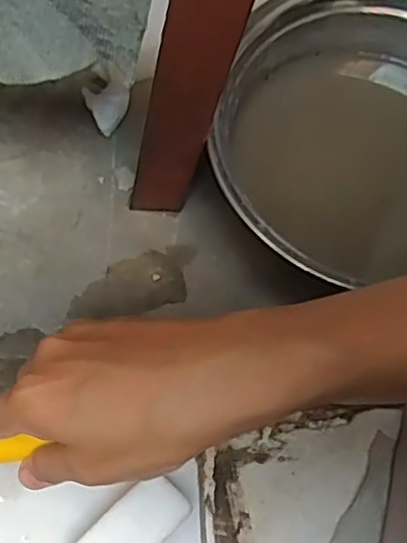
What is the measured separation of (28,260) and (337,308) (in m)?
0.251

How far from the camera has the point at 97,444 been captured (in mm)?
228

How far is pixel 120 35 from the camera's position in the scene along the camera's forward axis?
0.330 meters

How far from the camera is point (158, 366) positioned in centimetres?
23.2

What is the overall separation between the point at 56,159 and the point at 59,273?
9.5cm

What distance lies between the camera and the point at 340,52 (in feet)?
1.674

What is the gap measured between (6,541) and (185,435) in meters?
0.197

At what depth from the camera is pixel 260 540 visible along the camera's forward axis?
0.377 metres

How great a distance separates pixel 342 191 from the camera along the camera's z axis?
1.887 ft

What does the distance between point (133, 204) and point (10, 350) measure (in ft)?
0.467

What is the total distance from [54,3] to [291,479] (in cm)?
30.4

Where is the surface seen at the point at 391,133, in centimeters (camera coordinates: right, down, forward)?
(14.2, -9.9, 54.6)

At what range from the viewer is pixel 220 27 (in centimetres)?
33.5

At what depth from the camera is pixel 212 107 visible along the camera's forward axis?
385mm

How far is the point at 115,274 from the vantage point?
442mm

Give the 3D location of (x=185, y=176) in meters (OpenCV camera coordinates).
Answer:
(-0.015, -0.059, 0.435)

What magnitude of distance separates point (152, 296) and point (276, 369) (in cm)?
22.2

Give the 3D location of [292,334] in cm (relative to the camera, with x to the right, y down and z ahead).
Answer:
(3.3, 2.6, 24.0)
